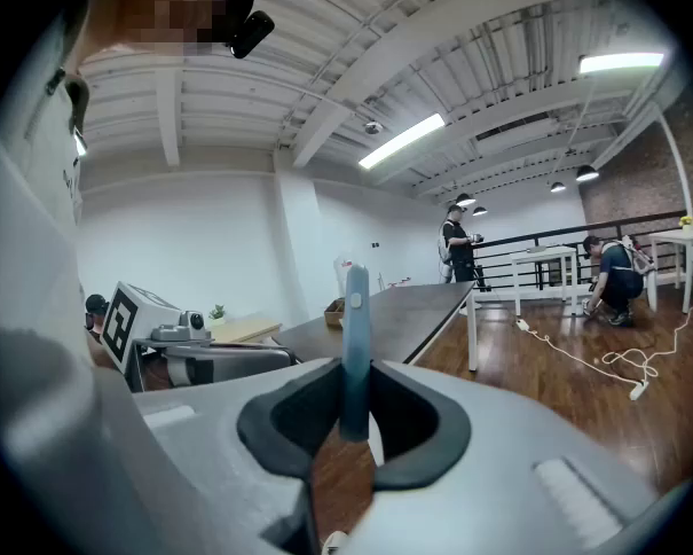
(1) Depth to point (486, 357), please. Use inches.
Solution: 51.0 in.
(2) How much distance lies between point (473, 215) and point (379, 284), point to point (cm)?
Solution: 373.3 cm.
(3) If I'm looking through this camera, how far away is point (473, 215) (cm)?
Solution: 418.7 cm.
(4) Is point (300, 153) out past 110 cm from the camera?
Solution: Yes.
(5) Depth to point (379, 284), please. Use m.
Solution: 3.311 m.
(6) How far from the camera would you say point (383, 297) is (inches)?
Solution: 52.3 in.
